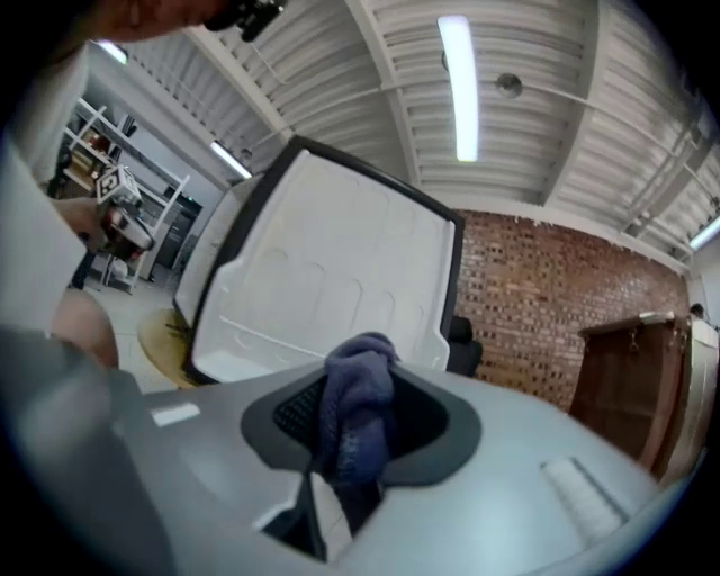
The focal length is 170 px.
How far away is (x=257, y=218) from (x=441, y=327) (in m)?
0.348

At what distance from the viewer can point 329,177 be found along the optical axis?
0.913 feet

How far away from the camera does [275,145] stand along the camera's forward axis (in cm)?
202.8

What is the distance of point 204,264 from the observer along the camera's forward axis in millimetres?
447

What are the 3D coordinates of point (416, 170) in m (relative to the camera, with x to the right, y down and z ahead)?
(0.669, -1.350, 1.808)

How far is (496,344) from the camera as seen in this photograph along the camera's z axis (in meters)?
1.267

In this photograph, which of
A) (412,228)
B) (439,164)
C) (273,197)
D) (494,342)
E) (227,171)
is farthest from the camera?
(227,171)

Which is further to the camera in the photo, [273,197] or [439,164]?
[439,164]

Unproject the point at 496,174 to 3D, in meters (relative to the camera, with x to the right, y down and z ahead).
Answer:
(1.643, -1.294, 1.544)

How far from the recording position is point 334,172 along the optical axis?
28.3 cm

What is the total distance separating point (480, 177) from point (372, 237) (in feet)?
7.750

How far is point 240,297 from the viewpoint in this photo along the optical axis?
0.698 ft

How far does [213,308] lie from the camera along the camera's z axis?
0.574ft

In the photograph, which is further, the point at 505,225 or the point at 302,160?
the point at 505,225

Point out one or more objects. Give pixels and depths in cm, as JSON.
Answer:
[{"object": "cloth", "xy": [358, 407], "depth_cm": 8.0}]

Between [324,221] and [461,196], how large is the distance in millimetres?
2334

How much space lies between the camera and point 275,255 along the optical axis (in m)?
0.235

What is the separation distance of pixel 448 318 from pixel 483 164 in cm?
228.0
